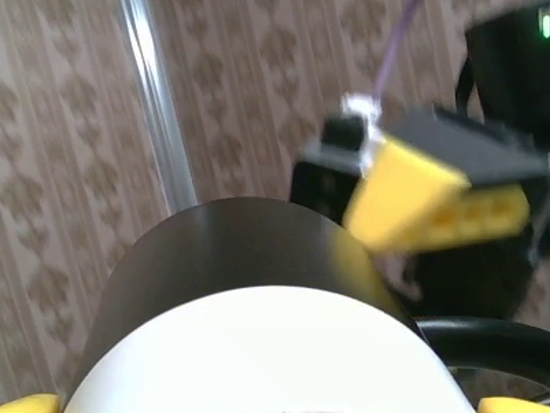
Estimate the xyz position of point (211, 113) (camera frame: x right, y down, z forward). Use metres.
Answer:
(-0.107, -0.157, 0.912)

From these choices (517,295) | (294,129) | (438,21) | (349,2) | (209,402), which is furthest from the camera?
(294,129)

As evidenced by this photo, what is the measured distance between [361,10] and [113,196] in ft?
1.56

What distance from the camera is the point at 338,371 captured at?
6.7 cm

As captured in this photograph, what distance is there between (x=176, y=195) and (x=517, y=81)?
0.76 meters

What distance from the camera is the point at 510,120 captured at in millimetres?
278

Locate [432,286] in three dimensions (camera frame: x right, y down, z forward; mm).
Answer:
(77, 39, 259)

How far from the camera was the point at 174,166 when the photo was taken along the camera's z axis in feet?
3.14

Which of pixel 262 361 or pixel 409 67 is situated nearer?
pixel 262 361

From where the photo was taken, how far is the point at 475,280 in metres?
0.24

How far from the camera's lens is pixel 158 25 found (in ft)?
3.05

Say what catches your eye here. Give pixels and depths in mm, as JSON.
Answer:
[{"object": "mug", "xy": [276, 351], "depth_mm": 70}]

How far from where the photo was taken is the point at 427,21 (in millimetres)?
700

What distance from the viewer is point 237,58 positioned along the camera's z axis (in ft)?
2.83

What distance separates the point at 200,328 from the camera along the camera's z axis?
7.6 centimetres

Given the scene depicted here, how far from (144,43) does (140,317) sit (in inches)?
36.30

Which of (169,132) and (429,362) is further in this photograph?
(169,132)

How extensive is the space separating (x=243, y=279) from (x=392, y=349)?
0.088 feet
